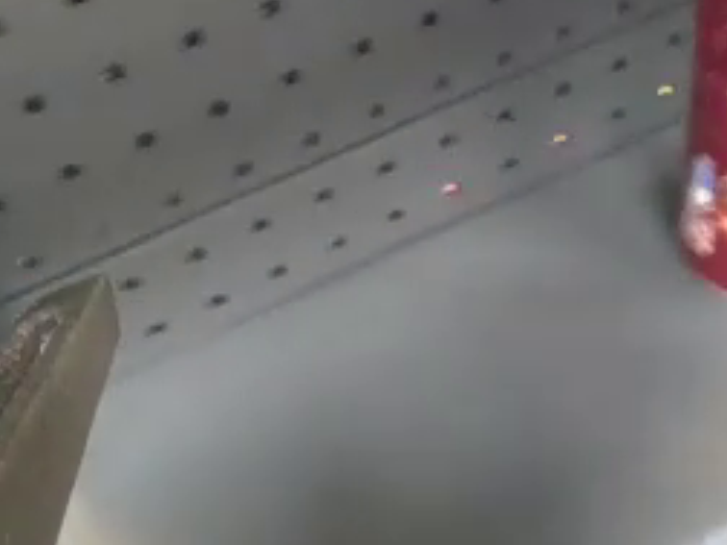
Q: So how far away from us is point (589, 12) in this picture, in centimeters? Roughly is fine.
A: 34 centimeters
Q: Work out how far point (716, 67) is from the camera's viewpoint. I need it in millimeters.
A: 279 millimeters
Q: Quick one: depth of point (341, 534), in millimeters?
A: 295 millimeters
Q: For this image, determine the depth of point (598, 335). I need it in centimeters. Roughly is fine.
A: 33 centimeters
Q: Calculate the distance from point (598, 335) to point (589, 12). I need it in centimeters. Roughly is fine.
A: 11 centimeters
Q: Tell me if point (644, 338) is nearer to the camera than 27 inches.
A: yes
